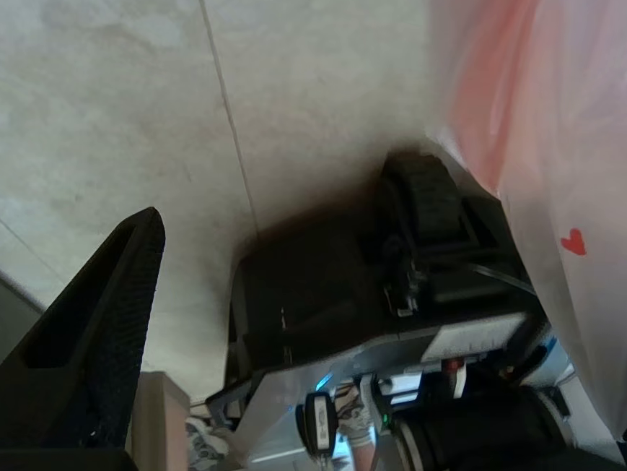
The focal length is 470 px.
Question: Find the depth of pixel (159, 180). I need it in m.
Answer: 0.566 m.

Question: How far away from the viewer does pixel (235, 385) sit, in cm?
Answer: 56.4 cm.

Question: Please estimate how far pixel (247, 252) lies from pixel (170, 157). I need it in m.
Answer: 0.218 m.

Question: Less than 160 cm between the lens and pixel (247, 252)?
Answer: Yes.

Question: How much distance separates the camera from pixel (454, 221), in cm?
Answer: 51.6 cm.

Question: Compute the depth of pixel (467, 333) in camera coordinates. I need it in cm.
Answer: 46.2 cm.

